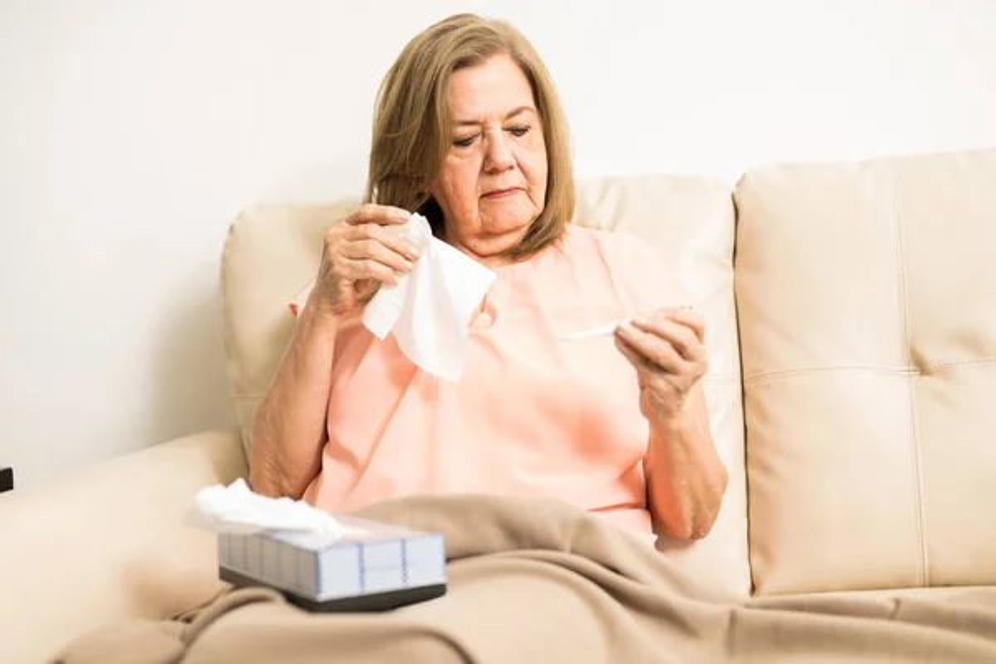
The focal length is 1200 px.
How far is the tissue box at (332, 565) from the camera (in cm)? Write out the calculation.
Endpoints: (218, 563), (446, 563)
True size ≈ 20.3 cm
Size in the image = 446 − 218 = 228 px
Distance = focal length × true size ÷ size in the image = 1200 × 20.3 ÷ 228 = 106.8 cm
